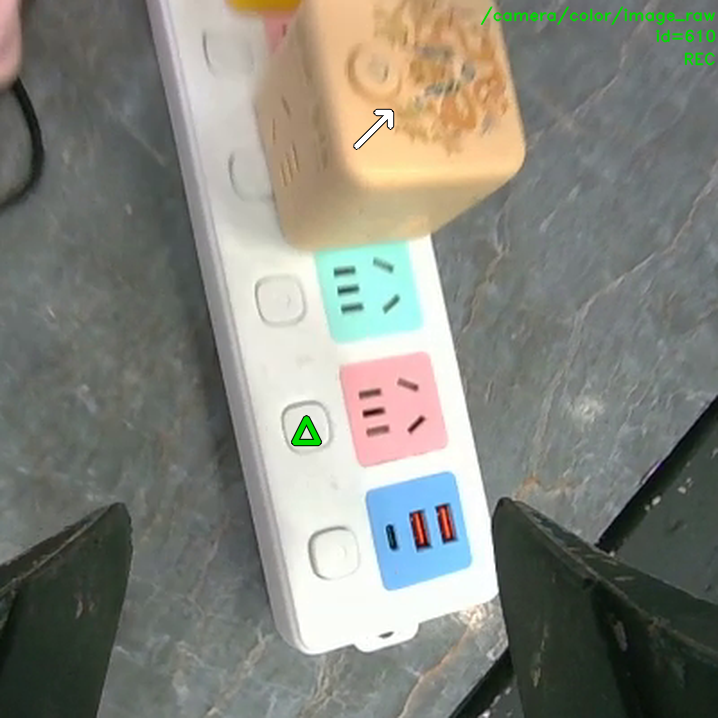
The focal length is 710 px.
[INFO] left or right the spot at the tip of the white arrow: right
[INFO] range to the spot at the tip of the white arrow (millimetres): 177
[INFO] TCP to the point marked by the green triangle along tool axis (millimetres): 65
